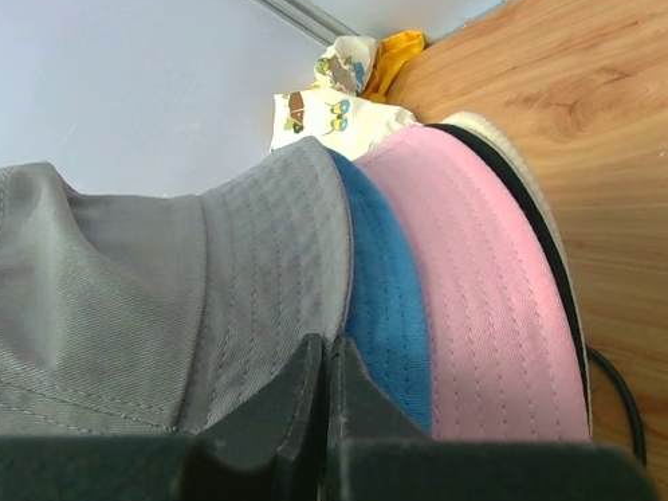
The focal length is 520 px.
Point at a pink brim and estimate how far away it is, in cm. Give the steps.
Pixel: (507, 382)
Edge pixels: (425, 303), (549, 268)
Apparent size = √((549 − 425)² + (303 − 268)²) = 129 px
Real size ≈ 3.7 cm
Distance = focal length × real size ÷ apparent size = 520 × 3.7 ÷ 129 = 14.9 cm
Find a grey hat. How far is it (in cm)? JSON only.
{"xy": [93, 314], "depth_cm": 14.9}
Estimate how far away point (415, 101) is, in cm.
64.3
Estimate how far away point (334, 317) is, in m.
0.147
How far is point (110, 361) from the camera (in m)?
0.144
